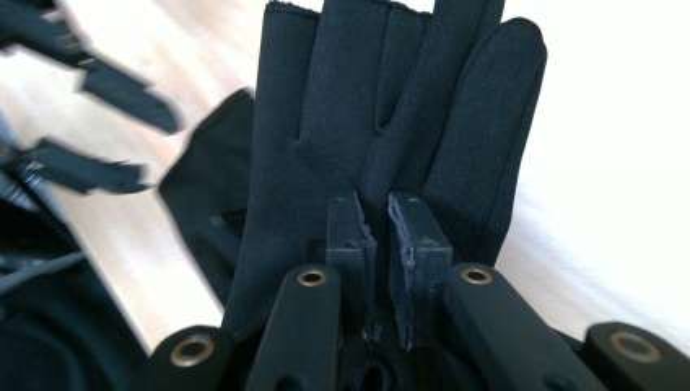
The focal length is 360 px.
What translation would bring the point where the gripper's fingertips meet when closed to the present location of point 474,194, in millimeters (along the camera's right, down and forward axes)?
(33, -7, 2)

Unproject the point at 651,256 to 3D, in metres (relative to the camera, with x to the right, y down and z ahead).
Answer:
(0.135, 0.027, 0.154)

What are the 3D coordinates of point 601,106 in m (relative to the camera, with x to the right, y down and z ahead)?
(0.125, -0.043, 0.170)

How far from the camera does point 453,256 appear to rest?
0.265ft

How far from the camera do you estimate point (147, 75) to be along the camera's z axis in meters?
0.266

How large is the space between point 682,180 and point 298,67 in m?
0.173

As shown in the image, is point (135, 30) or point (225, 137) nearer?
point (225, 137)

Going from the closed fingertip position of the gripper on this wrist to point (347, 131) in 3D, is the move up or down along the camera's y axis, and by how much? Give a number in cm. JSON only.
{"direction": "up", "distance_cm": 2.9}

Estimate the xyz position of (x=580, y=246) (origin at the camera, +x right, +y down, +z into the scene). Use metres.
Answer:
(0.109, 0.024, 0.162)

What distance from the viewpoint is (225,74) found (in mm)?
243

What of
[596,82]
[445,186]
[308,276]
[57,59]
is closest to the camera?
[308,276]

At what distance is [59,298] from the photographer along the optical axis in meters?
0.289

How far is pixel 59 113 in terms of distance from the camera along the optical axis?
28.8 centimetres

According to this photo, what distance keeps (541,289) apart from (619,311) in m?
0.031

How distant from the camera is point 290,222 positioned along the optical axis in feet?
0.440

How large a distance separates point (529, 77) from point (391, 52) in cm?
4.1

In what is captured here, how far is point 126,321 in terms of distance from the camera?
27.3 centimetres

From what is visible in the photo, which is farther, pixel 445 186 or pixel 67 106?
pixel 67 106

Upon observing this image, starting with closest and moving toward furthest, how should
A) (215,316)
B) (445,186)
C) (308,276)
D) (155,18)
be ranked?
(308,276) < (445,186) < (215,316) < (155,18)

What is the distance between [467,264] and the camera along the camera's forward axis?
0.073m

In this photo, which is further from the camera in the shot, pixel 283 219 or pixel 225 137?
pixel 225 137

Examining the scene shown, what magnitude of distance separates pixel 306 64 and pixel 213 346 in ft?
0.299

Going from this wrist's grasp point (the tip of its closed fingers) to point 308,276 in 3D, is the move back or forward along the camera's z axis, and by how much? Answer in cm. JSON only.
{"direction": "back", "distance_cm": 4.1}

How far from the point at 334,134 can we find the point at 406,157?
2.6cm

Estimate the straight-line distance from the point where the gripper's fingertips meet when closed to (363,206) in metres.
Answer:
0.012

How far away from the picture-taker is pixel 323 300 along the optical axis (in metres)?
0.063

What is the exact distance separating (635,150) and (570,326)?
0.284 ft
